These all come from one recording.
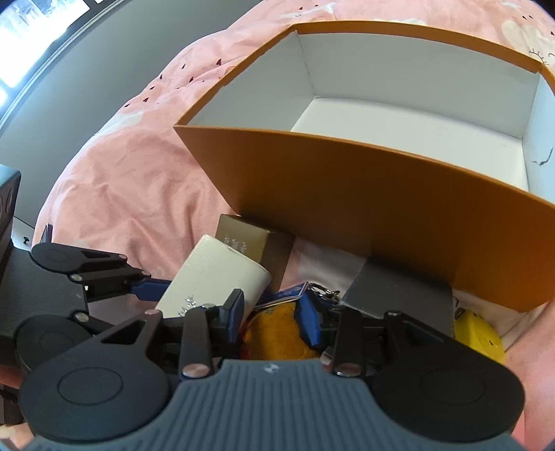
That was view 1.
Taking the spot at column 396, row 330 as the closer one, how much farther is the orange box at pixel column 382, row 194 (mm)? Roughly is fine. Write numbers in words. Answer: Fifty-five millimetres.
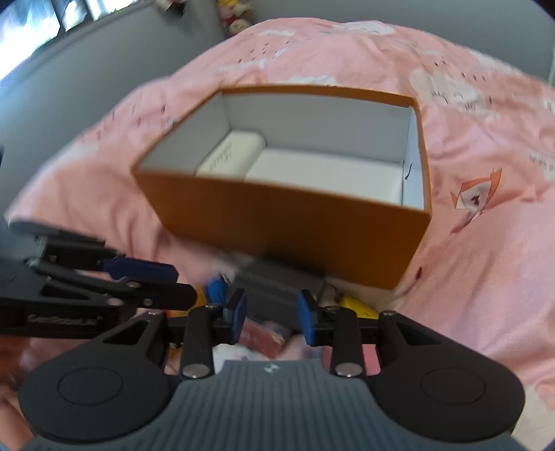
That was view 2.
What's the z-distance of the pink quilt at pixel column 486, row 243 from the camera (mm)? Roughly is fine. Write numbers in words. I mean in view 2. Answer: One hundred ninety-six millimetres.
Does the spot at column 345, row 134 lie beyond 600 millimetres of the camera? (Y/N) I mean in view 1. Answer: N.
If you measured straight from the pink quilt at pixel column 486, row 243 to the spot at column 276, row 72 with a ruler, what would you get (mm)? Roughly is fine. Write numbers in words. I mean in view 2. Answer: Five hundred two millimetres.
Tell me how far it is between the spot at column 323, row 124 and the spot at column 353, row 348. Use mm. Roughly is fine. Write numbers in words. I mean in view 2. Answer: Three hundred thirty-nine millimetres.
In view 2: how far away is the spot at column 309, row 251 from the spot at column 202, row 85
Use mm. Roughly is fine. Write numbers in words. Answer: Four hundred eighty-four millimetres.
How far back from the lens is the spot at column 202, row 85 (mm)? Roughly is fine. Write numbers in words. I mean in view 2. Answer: Five hundred four millimetres.
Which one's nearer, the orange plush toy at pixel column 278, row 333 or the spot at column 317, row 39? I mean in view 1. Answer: The orange plush toy at pixel column 278, row 333.
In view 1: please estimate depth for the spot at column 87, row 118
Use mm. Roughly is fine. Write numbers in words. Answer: Nine hundred fifty-six millimetres.
